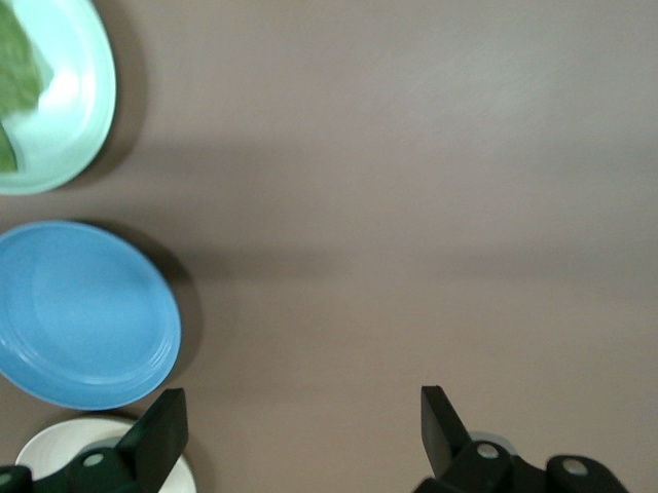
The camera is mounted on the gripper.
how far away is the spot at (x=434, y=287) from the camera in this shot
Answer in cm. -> I'd estimate 39.0 centimetres.
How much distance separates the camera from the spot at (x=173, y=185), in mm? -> 360 millimetres, roughly.
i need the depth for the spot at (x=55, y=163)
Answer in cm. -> It's 32.8 centimetres away.
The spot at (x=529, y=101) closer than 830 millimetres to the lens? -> yes
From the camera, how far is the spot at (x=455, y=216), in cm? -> It's about 36.9 centimetres away.
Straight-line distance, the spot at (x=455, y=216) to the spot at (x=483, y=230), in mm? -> The distance is about 31 millimetres.
